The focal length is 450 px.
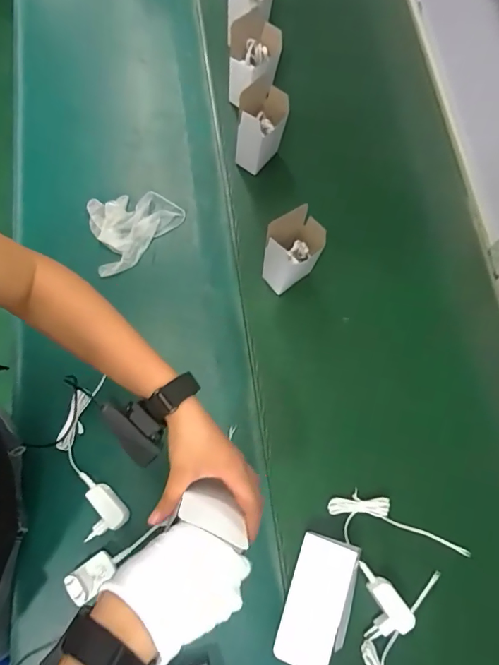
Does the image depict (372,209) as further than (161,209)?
Yes

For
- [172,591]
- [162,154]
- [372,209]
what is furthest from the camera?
[372,209]

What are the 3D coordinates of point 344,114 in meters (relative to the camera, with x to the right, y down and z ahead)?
(0.179, -0.418, 0.922)

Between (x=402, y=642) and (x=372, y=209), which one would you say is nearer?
(x=402, y=642)

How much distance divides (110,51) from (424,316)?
0.792 m

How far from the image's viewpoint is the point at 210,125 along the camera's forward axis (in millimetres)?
798

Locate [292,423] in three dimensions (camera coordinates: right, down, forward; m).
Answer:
(0.074, 0.163, 0.802)

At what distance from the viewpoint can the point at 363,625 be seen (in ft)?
1.862

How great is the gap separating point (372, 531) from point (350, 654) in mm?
149

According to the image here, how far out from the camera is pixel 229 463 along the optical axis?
16.50 inches

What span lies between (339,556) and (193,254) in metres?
0.475

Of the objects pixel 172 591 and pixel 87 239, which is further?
pixel 87 239

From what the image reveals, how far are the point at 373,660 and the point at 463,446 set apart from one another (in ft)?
1.115

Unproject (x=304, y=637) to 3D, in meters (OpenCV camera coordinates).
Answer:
(0.064, 0.361, 0.524)

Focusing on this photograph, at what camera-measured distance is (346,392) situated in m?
0.803

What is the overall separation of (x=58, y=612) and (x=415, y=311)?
697mm

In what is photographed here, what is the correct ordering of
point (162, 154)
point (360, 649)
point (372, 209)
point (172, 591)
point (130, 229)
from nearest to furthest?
1. point (172, 591)
2. point (360, 649)
3. point (130, 229)
4. point (162, 154)
5. point (372, 209)

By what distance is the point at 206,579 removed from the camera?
0.327 meters

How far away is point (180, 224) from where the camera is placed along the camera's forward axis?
0.736 meters

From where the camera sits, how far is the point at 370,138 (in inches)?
37.12

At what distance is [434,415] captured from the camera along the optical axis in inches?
29.95

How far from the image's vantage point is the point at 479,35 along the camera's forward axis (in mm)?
1549

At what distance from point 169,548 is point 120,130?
2.492ft
